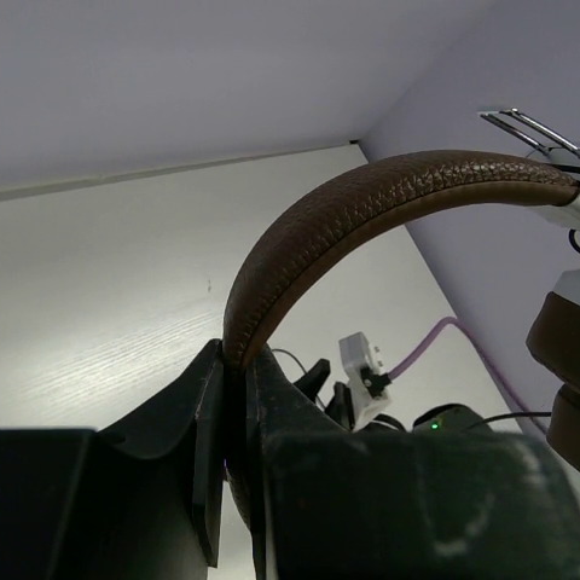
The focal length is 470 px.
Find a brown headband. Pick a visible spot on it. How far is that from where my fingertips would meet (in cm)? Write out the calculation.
Where the fingertips would meet: pixel (237, 348), depth ≈ 14.9 cm
Brown headband: pixel (390, 192), depth ≈ 11.0 cm
Ahead = object depth - fingertip depth = 11.0 - 14.9 = -3.9 cm
Right of the fingertips ≈ 3.7 cm
Down from the fingertips ≈ -4.0 cm
Total distance = √(ahead² + right² + down²) = √((-3.9)² + 3.7² + (-4.0)²) = 6.7 cm
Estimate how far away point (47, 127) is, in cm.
53.9
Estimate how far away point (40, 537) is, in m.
0.03
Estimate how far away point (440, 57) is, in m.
0.79
